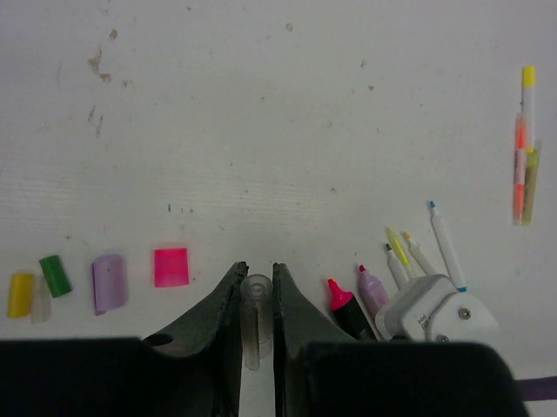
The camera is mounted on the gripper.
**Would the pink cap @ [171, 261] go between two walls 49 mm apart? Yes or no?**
Yes.

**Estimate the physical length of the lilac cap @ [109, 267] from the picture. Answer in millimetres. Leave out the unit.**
40

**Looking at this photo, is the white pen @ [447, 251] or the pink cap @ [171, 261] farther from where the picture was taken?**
white pen

